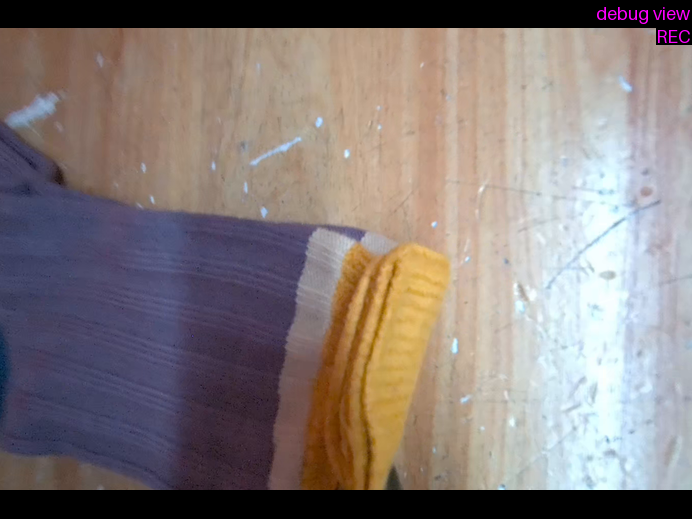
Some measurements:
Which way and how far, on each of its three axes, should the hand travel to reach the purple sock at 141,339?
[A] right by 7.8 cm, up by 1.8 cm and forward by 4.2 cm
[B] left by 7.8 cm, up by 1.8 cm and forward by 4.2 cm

B

